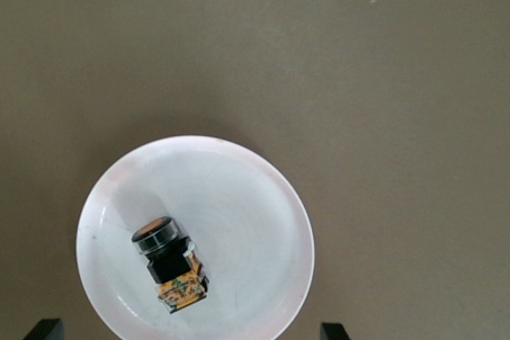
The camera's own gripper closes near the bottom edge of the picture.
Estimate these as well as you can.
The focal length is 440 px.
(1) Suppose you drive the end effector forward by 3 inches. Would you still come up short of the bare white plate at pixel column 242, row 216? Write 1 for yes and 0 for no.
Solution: 1
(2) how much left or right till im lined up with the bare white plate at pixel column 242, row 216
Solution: Right 27 millimeters.
